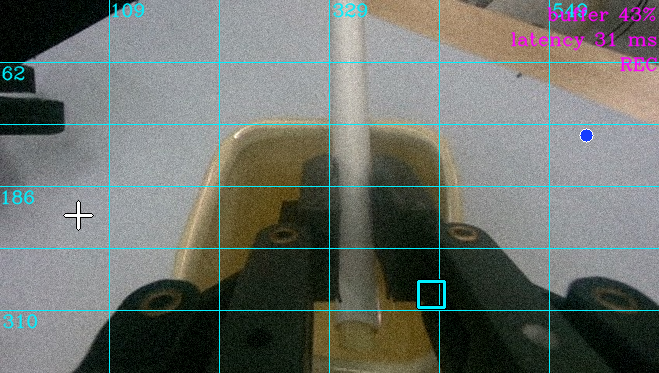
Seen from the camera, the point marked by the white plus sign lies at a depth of 241 mm.
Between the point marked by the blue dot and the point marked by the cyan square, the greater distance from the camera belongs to the point marked by the blue dot.
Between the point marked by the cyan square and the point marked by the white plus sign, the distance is 263 mm.
